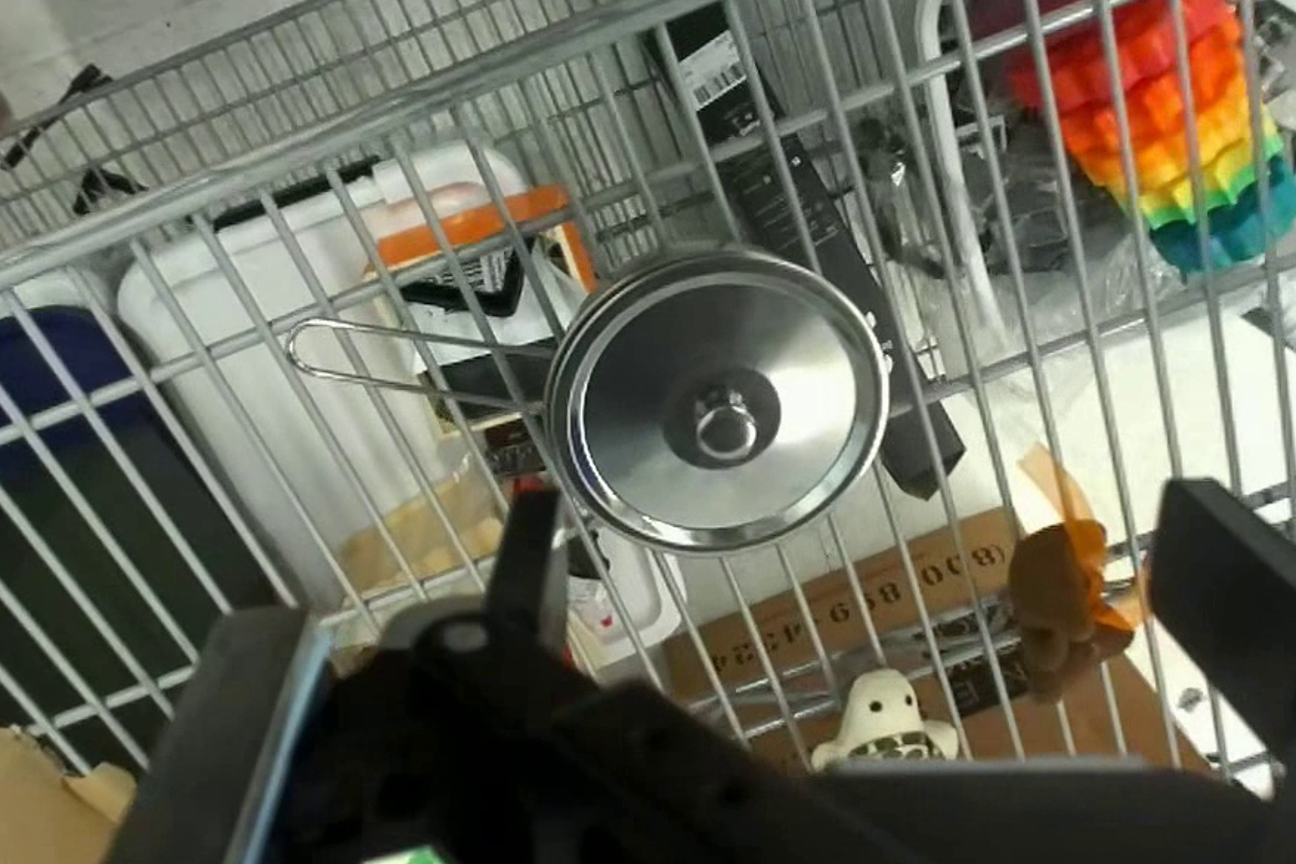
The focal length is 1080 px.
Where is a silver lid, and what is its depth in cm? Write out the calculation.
Position in the image: (718, 369)
Opposite edges: (550, 434), (882, 367)
Apparent span = sqrt((882 - 550)^2 + (434 - 367)^2) = 339 px
Actual span: about 9.6 cm
Depth = focal length * actual span / apparent span = 1080 * 9.6 / 339 = 30.6 cm
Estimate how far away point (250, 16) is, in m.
0.92
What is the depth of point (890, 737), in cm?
38.7
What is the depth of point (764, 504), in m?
0.32
